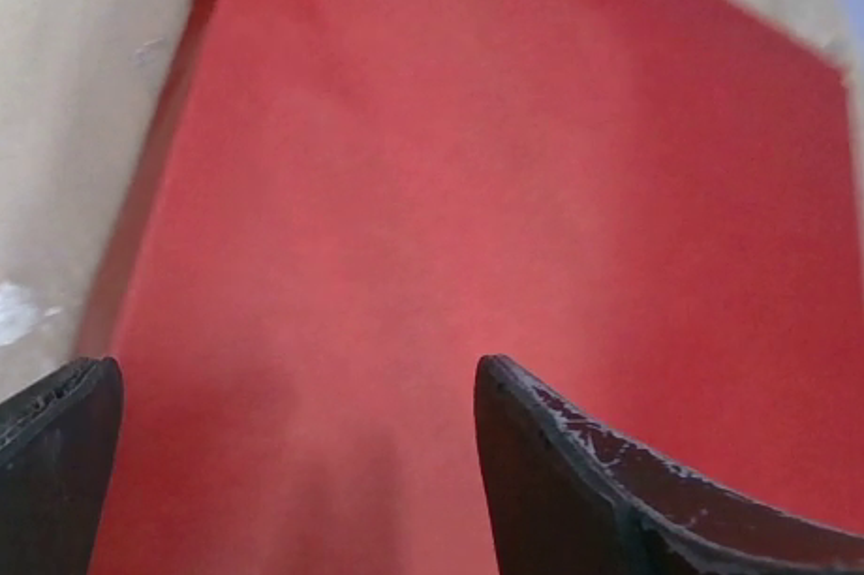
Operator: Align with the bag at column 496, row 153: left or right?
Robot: right
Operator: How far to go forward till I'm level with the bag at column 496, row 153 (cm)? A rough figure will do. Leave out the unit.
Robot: 8
